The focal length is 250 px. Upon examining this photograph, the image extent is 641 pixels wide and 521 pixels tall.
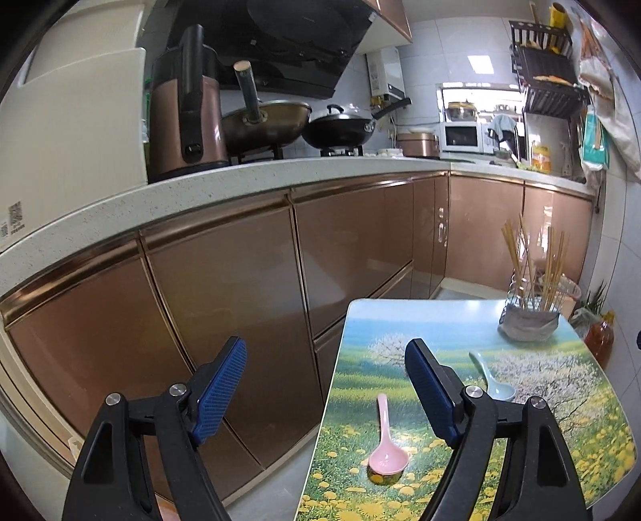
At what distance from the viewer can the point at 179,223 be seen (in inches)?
11.03

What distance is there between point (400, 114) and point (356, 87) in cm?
54.1

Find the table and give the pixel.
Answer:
(591, 447)

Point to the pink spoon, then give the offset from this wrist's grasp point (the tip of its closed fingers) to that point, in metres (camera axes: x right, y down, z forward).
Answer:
[386,445], offset (0.079, 0.190, 0.128)

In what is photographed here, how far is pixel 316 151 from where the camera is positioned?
1166 millimetres

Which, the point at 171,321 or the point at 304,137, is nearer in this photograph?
the point at 171,321

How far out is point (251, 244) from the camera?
37.9cm

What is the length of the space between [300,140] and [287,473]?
1.346m

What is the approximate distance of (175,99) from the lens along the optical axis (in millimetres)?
249

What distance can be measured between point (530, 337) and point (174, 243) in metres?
0.651

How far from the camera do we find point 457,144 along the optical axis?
1.477 metres

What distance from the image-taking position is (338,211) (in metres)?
0.522

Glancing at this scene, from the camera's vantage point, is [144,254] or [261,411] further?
[261,411]

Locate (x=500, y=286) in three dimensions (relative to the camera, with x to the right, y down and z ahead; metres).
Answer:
(1.051, 0.083, 1.210)

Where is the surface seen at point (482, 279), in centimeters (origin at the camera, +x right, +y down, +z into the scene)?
(95.2, 4.2, 128.8)

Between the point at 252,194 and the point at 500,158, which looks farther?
the point at 500,158

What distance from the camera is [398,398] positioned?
1.114 ft

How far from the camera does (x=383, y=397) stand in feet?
1.107

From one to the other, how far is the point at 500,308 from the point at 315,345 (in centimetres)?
47.6
